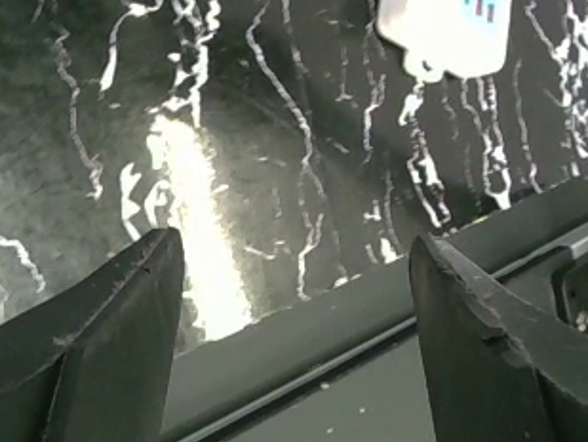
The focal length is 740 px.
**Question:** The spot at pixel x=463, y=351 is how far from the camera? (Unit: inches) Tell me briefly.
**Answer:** 4.2 inches, roughly.

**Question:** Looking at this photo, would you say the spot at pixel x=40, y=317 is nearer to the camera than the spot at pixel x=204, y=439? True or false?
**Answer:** True

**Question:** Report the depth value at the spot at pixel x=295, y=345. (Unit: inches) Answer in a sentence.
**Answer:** The spot at pixel x=295, y=345 sits about 14.3 inches away.

